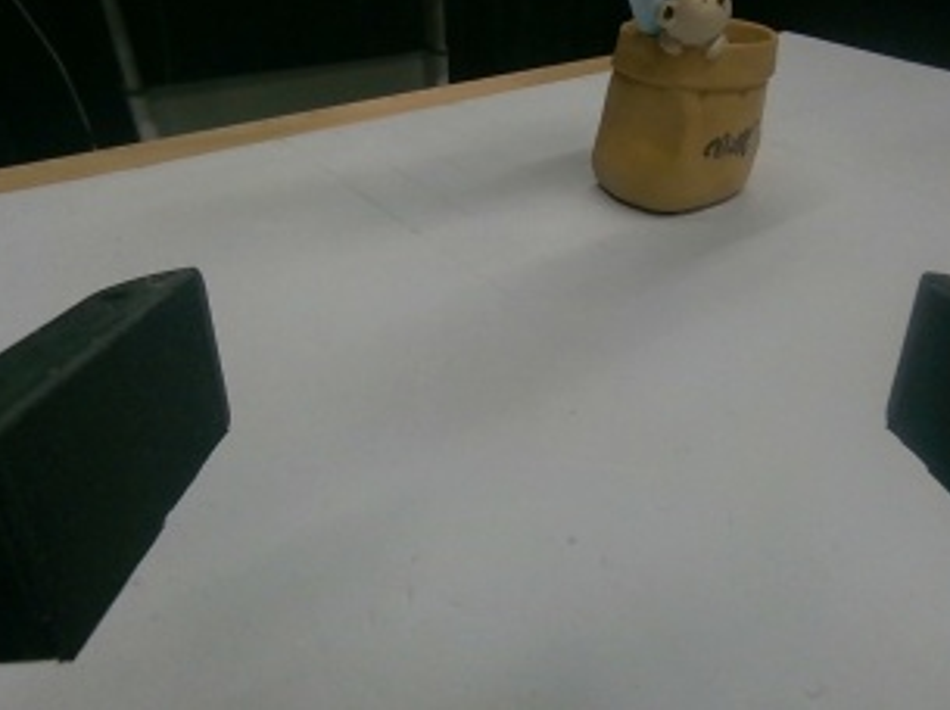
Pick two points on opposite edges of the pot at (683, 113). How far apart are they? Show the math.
True size: about 7.3 cm
Edge pixels: (609, 85), (764, 93)
Size in the image = sqrt((764 - 609)^2 + (93 - 85)^2) = 155 px
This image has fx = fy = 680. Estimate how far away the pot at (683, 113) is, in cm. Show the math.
Distance = focal length * true size / size in the image = 680 * 7.3 / 155 = 32.0 cm
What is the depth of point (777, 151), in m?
0.411
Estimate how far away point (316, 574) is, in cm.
16.2
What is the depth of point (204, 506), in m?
0.177
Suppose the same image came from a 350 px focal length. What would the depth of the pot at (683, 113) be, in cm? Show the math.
Distance = focal length * true size / size in the image = 350 * 7.3 / 155 = 16.5 cm
